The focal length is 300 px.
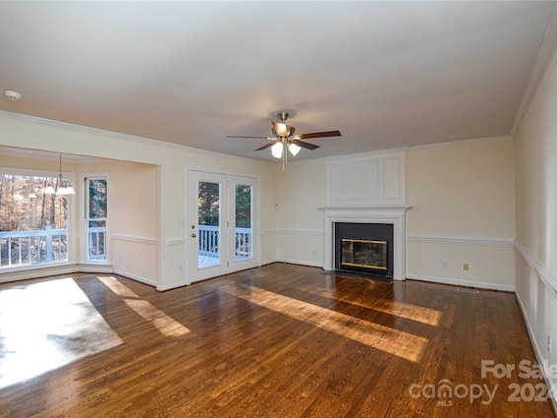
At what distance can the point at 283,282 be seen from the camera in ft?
17.5

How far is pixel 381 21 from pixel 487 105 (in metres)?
2.26

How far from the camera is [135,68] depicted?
226 cm

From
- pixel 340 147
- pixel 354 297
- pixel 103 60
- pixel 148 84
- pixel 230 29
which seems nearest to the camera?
pixel 230 29

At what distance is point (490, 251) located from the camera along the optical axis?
4.90m

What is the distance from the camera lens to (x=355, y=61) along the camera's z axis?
7.32ft

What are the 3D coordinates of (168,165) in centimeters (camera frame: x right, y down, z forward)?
(-187, -73, 494)

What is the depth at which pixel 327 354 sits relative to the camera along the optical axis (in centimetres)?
279

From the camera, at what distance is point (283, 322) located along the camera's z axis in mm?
3541

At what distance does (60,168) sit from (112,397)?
536 cm

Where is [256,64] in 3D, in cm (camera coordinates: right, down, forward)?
(-17, -109, 224)

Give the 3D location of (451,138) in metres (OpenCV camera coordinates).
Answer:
(2.75, -1.13, 4.82)

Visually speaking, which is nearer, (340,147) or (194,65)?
(194,65)

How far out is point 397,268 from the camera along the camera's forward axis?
18.4 feet

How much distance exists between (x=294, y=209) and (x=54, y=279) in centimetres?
504

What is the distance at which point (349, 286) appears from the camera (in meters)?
5.10

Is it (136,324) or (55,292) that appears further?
(55,292)

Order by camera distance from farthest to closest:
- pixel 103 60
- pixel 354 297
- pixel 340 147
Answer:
pixel 340 147
pixel 354 297
pixel 103 60

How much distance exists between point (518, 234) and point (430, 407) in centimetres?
340

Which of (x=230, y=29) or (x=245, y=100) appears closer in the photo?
(x=230, y=29)

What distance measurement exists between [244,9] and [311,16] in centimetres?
39

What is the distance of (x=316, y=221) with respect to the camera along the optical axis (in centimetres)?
673

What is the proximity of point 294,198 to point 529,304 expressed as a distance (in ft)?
15.1
